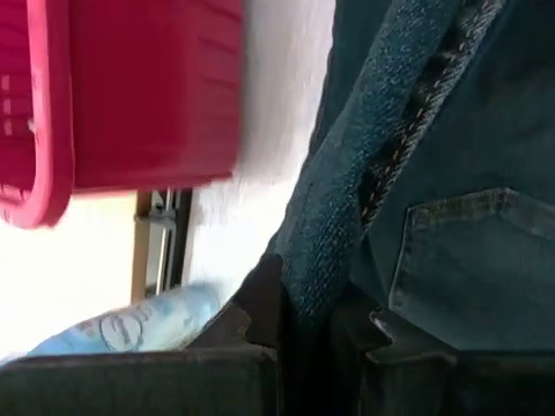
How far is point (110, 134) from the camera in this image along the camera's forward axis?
25.0cm

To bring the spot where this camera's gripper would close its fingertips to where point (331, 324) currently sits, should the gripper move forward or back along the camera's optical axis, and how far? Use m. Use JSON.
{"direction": "back", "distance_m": 0.037}

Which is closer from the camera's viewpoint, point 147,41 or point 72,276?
point 147,41

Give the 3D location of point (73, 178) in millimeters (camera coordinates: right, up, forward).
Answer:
(-129, 19, 230)

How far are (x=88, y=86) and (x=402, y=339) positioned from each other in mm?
240

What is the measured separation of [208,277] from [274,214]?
0.14 meters

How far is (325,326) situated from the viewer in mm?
75

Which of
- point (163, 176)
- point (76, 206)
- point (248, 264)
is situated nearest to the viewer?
point (163, 176)

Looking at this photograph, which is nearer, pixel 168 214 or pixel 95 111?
pixel 95 111

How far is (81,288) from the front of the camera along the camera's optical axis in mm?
606

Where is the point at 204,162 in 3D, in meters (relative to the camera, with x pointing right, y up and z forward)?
(-0.068, 0.042, 0.345)

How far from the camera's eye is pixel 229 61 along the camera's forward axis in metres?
0.35

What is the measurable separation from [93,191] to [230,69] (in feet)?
0.57

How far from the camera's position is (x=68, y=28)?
210 millimetres

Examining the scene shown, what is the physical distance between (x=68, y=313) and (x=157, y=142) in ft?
1.64

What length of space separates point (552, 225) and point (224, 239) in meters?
0.31

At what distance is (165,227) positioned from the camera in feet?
1.57

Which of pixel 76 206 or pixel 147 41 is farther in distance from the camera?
pixel 76 206

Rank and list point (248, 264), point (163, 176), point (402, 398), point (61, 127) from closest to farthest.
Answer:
point (402, 398) → point (61, 127) → point (163, 176) → point (248, 264)

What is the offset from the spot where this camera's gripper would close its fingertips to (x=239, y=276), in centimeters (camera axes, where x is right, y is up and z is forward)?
(-5.0, -6.1, 33.0)

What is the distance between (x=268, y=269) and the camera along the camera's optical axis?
0.09 metres

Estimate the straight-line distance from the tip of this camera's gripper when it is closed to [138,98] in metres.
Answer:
0.21

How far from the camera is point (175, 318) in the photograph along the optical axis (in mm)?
384

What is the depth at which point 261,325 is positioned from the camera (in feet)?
0.22

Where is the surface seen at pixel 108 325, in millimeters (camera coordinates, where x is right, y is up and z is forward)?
(-157, -108, 336)

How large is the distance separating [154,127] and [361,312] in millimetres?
253

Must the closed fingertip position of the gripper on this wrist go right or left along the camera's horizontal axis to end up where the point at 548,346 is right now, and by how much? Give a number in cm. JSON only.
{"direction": "right", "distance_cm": 17.5}
